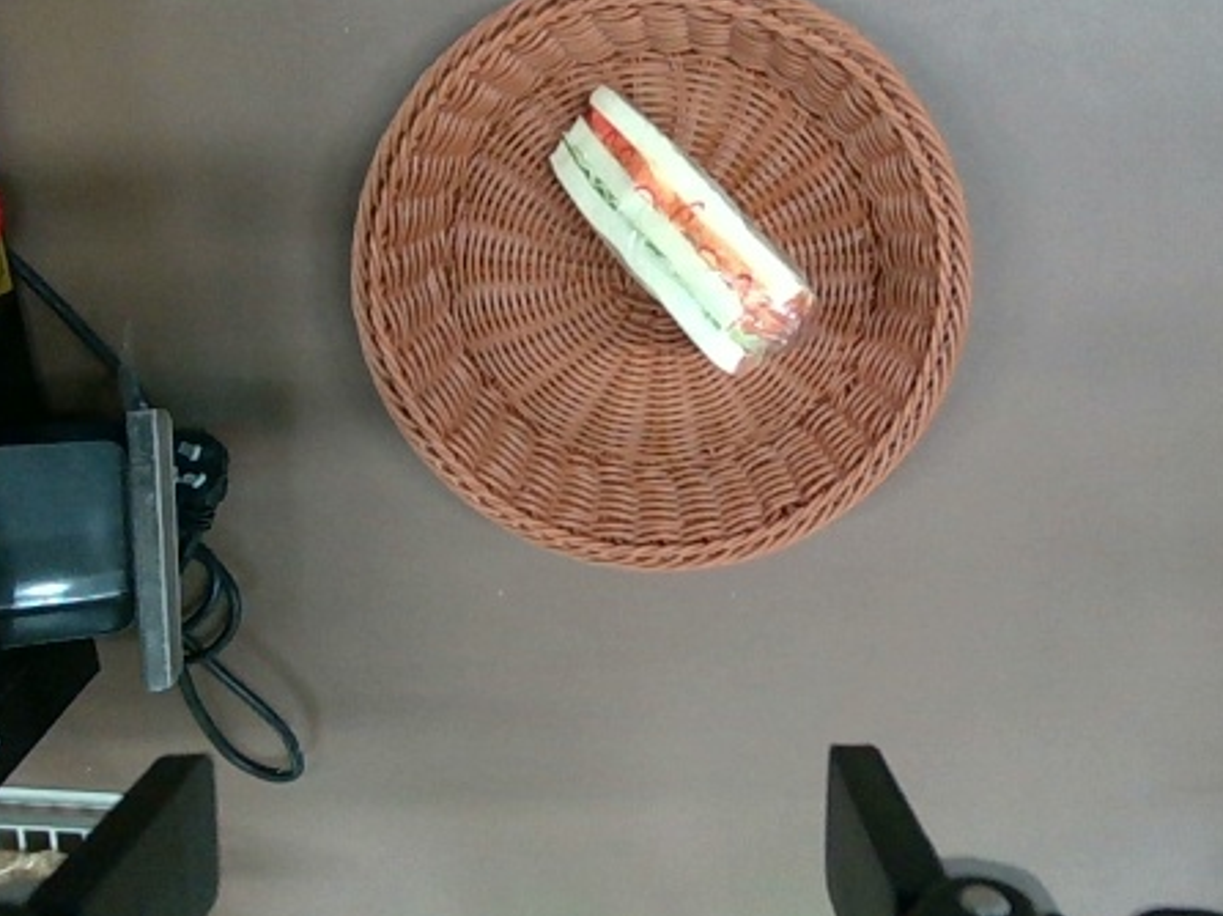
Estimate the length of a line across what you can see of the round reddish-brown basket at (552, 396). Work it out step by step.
Real size ≈ 28.9 cm
Edges: (355, 268), (969, 268)
Size in the image = 969 - 355 = 614 px
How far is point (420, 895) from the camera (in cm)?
68.4
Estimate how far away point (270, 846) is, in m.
0.67
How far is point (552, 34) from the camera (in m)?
0.48
